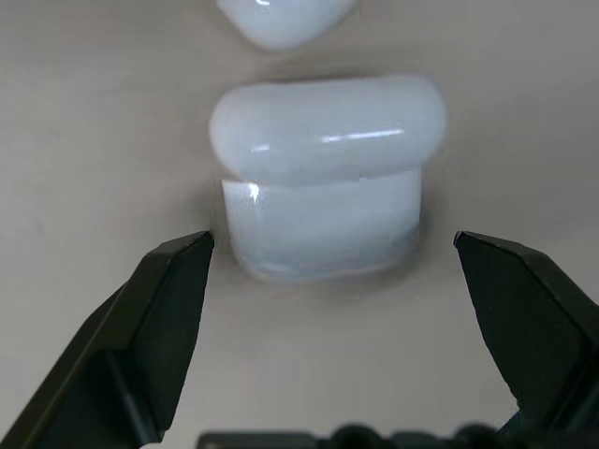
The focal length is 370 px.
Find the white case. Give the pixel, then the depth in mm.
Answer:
(325, 178), 80 mm

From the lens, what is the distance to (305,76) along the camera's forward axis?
8.7 cm

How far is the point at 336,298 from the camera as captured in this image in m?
0.10

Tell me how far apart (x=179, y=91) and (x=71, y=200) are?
1.53 inches

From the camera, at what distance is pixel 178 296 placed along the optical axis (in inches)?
2.85

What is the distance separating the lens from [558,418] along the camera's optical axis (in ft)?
0.21

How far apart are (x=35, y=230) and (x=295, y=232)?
0.07 meters

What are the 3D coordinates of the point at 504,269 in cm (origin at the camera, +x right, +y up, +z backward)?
(4.5, -1.0, -8.0)

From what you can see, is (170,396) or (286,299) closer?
(170,396)

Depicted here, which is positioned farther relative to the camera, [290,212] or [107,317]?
[290,212]

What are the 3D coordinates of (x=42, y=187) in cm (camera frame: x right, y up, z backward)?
(-6.3, 0.9, -8.9)

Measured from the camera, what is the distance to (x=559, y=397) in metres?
0.07

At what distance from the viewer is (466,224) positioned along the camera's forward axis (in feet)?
0.34

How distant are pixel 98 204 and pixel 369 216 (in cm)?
6.7

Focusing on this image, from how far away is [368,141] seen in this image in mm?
75

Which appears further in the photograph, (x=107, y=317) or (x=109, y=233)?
(x=109, y=233)

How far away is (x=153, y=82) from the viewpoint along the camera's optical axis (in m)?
0.08
